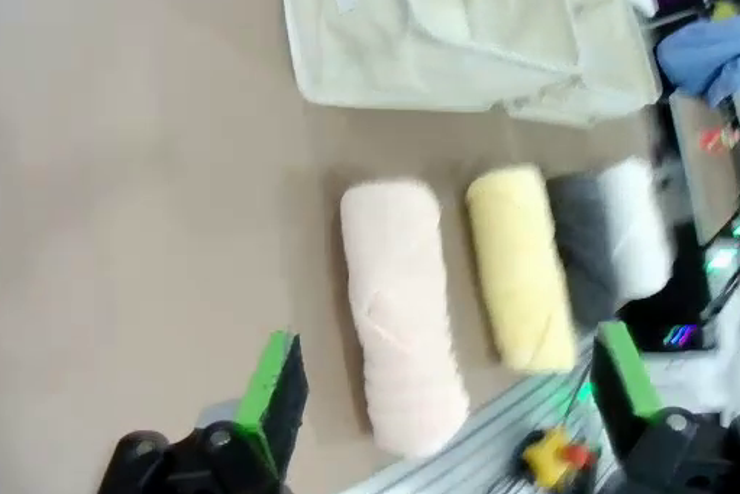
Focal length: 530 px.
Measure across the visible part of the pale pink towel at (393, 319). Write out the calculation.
Actual size ≈ 7.3 cm
Edges: (355, 325), (446, 312)
Size in the image = sqrt((446 - 355)^2 + (325 - 312)^2) = 92 px
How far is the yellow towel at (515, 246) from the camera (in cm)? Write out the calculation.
Actual size ≈ 20.8 cm
Edges: (500, 169), (540, 371)
Size in the image = sqrt((540 - 500)^2 + (371 - 169)^2) = 206 px
Depth = focal length * actual size / size in the image = 530 * 20.8 / 206 = 53.5 cm
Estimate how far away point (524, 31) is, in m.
0.588
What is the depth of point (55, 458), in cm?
21.9
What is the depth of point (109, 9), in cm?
29.8
